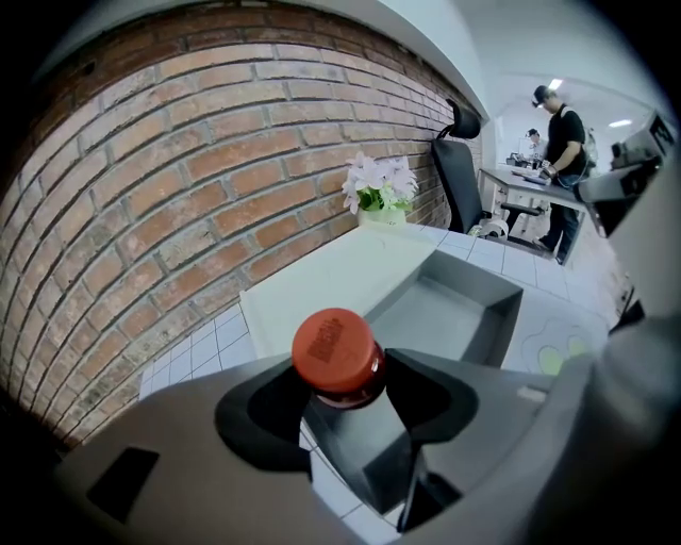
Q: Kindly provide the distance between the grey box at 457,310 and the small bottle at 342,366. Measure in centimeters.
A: Around 19.2cm.
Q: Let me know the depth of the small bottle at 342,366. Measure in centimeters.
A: Around 6.2cm.
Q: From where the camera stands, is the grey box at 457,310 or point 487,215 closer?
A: The grey box at 457,310.
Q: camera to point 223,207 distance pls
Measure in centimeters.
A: Around 25.0cm.
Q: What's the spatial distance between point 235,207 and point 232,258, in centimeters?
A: Around 10.2cm.
